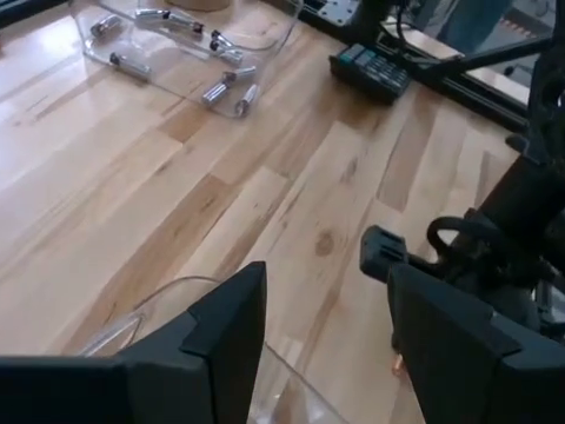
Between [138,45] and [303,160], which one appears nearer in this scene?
[303,160]

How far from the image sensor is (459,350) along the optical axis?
0.224 ft

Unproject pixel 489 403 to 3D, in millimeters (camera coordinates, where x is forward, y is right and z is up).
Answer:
(60, 34, -31)

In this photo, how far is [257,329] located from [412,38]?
30.94 inches

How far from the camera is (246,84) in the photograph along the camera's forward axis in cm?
53.5

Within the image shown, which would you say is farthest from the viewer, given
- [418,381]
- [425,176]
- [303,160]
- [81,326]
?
[425,176]

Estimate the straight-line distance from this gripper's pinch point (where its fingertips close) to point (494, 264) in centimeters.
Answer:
21.8

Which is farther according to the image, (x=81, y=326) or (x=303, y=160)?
(x=303, y=160)

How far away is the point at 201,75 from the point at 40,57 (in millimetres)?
190

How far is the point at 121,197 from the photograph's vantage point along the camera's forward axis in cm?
38.7

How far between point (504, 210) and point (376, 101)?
367 mm

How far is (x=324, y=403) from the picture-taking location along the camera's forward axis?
320 mm

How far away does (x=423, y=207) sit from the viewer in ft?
1.58

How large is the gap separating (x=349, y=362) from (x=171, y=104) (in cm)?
36.1

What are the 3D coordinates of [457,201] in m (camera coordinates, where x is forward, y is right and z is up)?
(0.503, 0.235, 0.013)

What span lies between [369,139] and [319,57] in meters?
0.18

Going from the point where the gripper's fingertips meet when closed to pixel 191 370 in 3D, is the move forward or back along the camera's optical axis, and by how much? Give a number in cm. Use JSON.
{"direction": "back", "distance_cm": 5.8}

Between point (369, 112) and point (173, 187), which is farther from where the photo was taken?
point (369, 112)

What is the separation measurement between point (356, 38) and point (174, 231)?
0.48 metres

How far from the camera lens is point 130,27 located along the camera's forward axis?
0.54 meters

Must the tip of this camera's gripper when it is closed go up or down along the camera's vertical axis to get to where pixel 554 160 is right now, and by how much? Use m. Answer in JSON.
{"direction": "up", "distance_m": 0.052}

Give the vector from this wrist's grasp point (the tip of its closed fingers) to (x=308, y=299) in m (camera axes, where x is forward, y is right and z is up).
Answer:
(0.262, 0.011, -0.066)

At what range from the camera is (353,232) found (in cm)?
43.2

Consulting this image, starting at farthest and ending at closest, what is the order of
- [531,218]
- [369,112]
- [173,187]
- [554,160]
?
[369,112] → [173,187] → [531,218] → [554,160]

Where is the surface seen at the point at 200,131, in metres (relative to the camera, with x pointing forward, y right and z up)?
(0.464, -0.098, 0.097)

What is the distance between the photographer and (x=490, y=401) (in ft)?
0.20

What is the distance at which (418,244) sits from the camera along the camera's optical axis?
444mm
